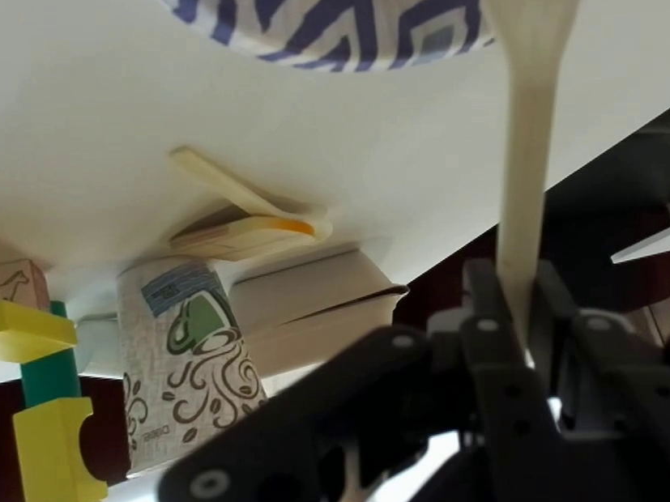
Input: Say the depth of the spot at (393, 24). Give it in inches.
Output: Approximately 6.3 in.
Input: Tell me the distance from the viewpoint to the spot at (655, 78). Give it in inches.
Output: Roughly 13.1 in from the viewpoint.
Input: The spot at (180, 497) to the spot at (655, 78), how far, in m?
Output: About 0.355 m apart.
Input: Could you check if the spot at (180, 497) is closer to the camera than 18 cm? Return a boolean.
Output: True
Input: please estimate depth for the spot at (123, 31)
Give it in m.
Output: Maybe 0.183 m.
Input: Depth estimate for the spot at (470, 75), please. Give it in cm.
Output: It's 26.4 cm away.
